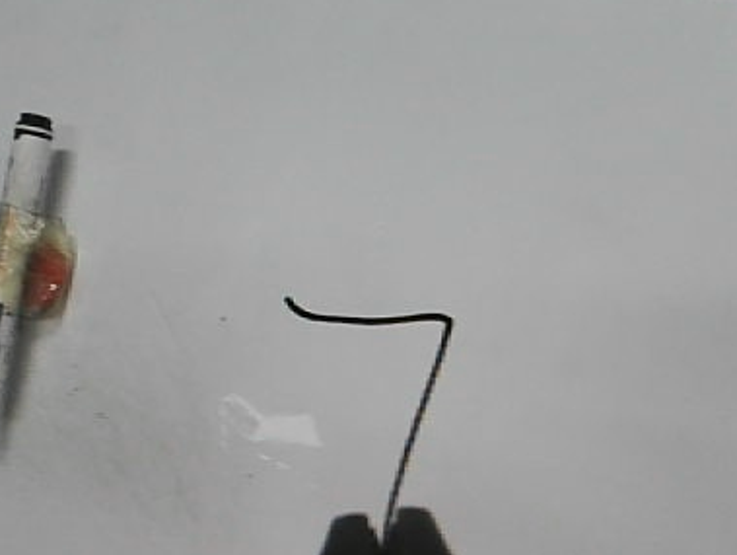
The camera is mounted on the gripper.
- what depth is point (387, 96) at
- Roughly 0.354 m.
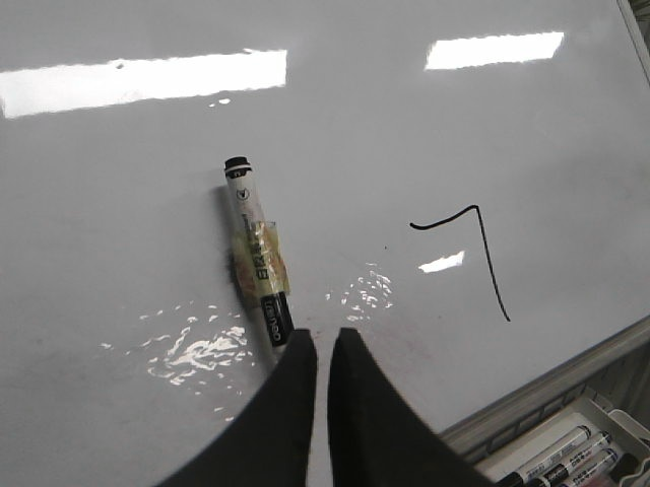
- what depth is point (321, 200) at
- Roughly 0.328 m.
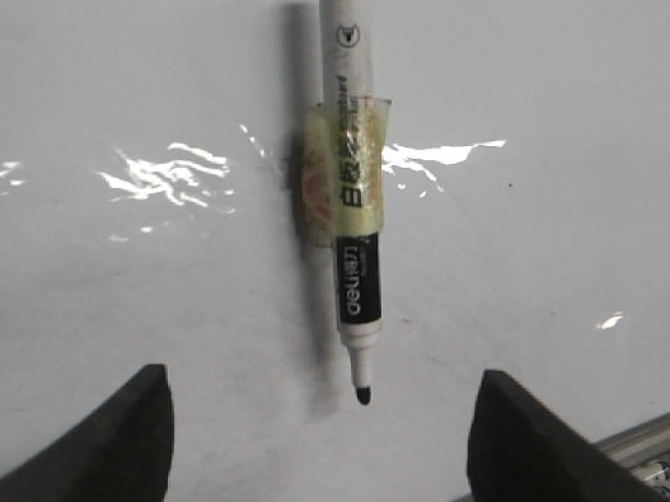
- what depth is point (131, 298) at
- Roughly 0.192 m.
